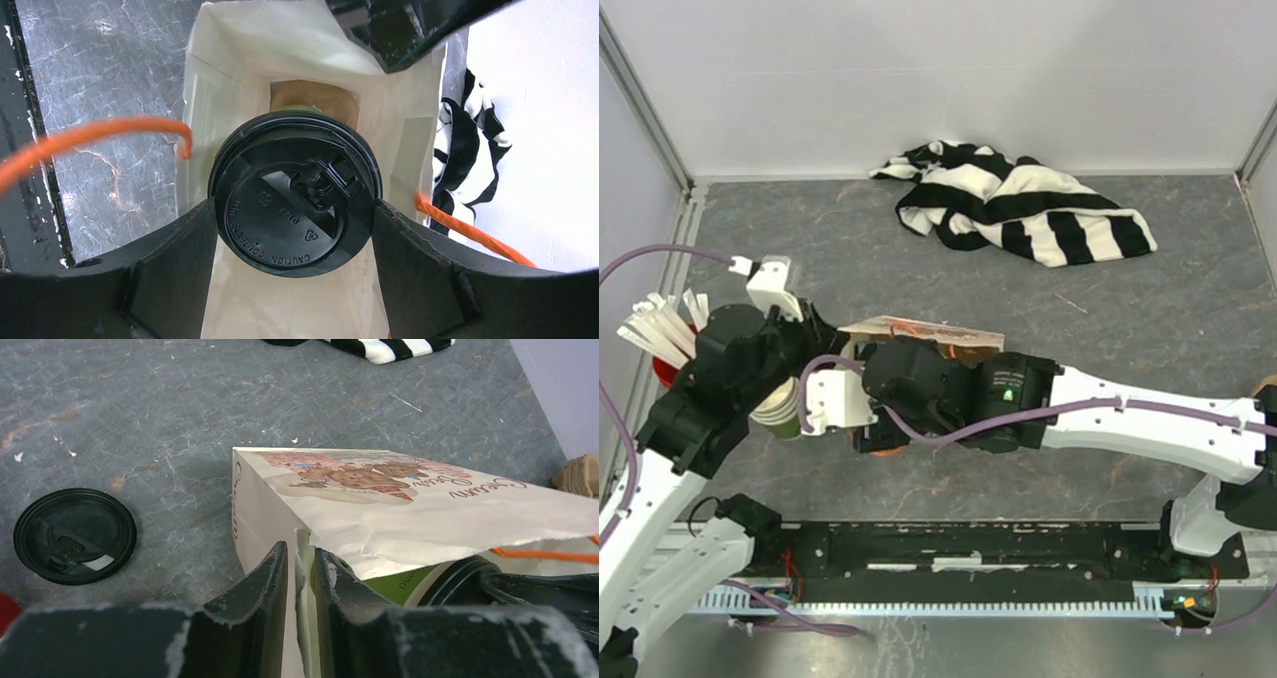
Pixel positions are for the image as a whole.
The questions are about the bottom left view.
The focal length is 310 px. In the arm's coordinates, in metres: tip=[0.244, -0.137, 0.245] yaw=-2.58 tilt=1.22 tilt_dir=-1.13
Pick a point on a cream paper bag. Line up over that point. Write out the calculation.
Cream paper bag: pixel (395, 515)
Spot straight below the gripper: (300, 547)
Gap right in the picture ≈ 0.049 m
Gap up in the picture ≈ 0.018 m
Picture right, in the arm's axes = (cos(yaw), sin(yaw)) = (cos(-2.58), sin(-2.58)) = (-0.846, -0.533)
Picture up, in the arm's axes = (-sin(yaw), cos(yaw)) = (0.533, -0.846)
Move = gap right × picture right + gap up × picture up = 0.049 × (-0.846, -0.533) + 0.018 × (0.533, -0.846) = (-0.032, -0.041) m
Target = tip + move = (0.244, -0.137) + (-0.032, -0.041) = (0.212, -0.178) m
Length of the move = √((-0.032)² + (-0.041)²) = 0.052 m
Lined up already (within 0.02 m)? 0.052 ≥ 0.02, so no
